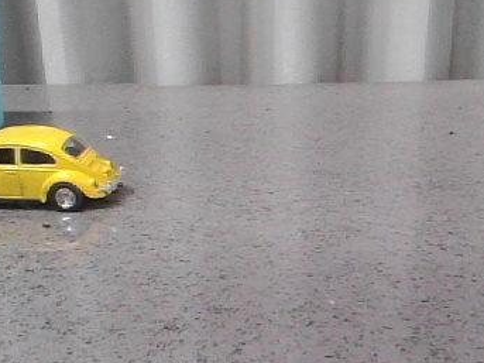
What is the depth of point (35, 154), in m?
0.38
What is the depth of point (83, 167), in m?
0.39
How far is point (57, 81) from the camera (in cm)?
72.5
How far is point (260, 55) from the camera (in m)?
0.77
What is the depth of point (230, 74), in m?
0.78
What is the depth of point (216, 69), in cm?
76.2
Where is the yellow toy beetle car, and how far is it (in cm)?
(51, 164), 37.9 cm
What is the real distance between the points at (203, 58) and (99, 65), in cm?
11.4
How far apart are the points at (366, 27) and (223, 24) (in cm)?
15.4
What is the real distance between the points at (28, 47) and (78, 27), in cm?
12.4
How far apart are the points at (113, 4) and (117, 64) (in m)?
0.06
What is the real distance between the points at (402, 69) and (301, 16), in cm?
11.8
